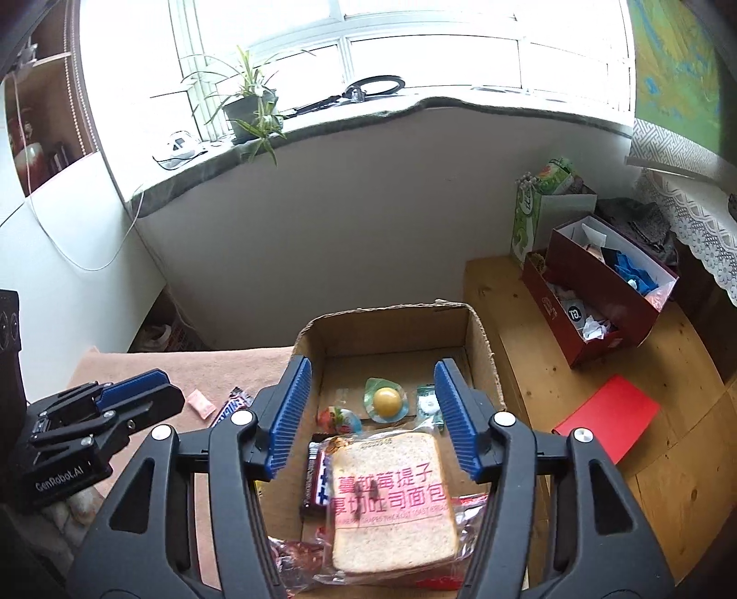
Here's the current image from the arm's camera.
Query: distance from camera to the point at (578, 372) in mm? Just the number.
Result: 456
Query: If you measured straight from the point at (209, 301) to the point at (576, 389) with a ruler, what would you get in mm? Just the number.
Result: 1045
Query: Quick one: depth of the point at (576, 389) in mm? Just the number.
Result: 434
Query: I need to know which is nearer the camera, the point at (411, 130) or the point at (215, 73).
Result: point at (411, 130)
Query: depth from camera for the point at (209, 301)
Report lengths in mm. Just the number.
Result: 845
